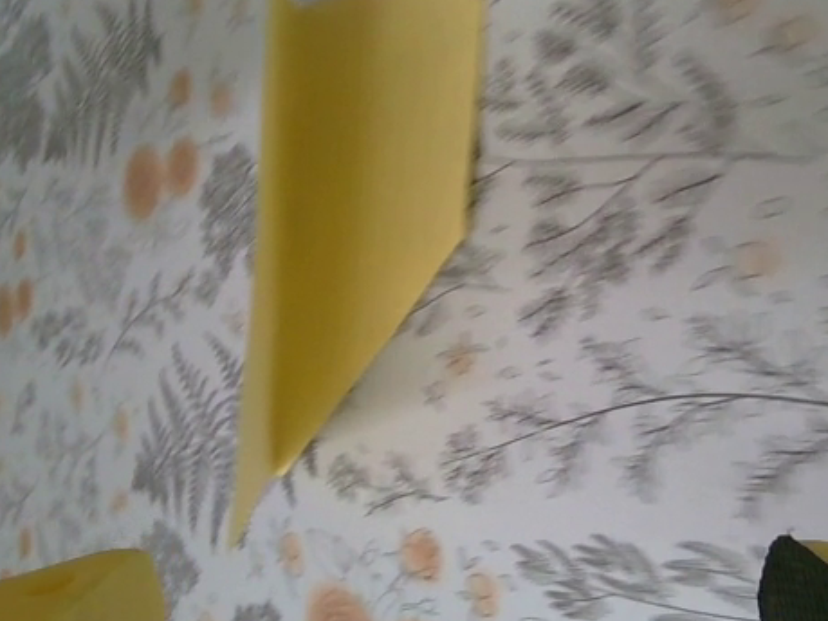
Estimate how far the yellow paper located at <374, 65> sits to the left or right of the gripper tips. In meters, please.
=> Left by 0.030 metres
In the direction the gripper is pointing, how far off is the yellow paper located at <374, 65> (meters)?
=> About 0.203 metres
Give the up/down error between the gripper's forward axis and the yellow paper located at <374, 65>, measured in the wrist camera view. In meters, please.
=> Up by 0.043 metres
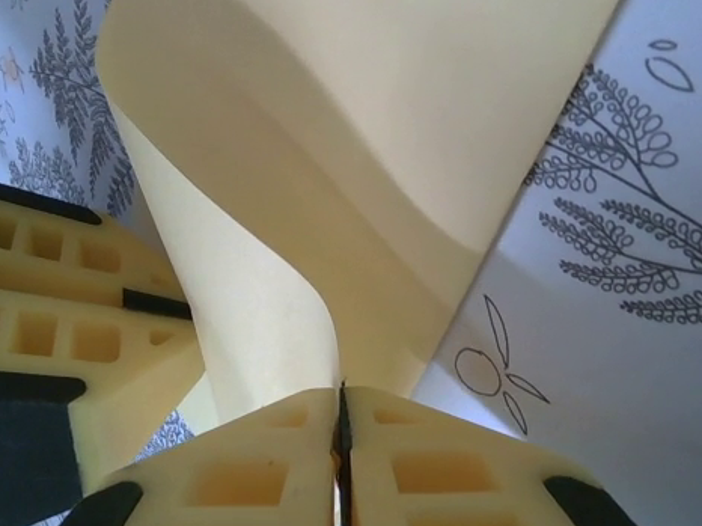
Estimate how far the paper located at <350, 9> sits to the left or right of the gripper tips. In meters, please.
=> Right by 0.002 metres
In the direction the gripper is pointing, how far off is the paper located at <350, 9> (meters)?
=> About 0.033 metres
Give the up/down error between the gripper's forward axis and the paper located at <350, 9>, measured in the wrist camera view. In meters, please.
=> Up by 0.057 metres
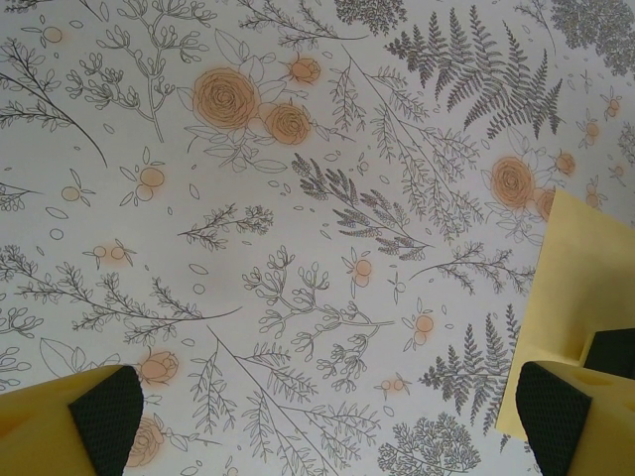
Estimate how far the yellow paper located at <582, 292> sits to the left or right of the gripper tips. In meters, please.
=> Right by 0.205 metres
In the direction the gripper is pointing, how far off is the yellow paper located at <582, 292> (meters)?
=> About 0.185 metres
